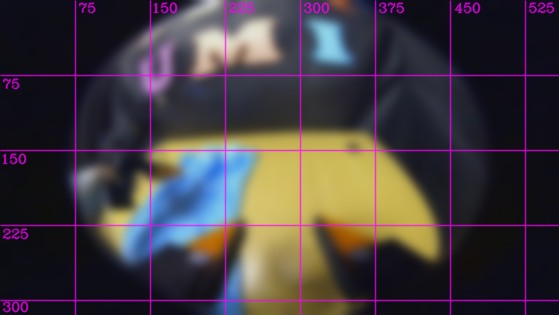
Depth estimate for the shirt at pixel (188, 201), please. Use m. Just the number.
0.280
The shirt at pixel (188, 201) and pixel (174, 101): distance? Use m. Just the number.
0.522
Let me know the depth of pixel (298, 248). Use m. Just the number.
0.188
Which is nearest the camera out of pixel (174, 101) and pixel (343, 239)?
pixel (343, 239)
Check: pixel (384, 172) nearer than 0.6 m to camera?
yes
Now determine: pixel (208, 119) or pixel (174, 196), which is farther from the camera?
pixel (208, 119)
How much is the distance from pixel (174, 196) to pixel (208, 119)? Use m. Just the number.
0.406
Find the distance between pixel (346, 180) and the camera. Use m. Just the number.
0.320
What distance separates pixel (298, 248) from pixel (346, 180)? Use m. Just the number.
0.218
